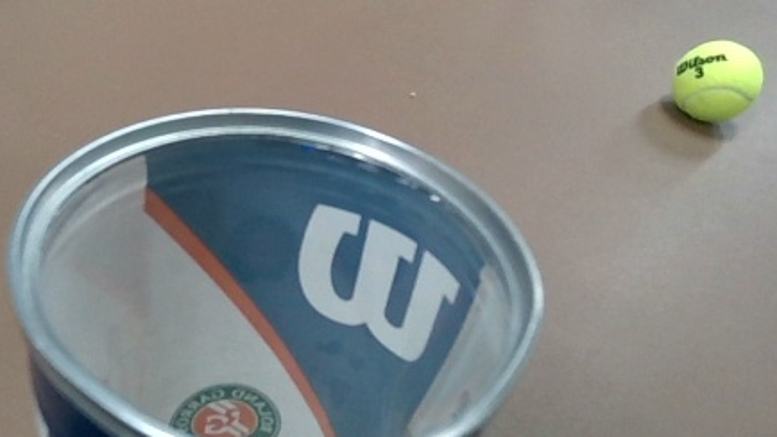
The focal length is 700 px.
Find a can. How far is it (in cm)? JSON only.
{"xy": [273, 362], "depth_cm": 16.8}
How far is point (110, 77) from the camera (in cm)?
48.8
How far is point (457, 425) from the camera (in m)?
0.10
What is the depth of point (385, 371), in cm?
15.6
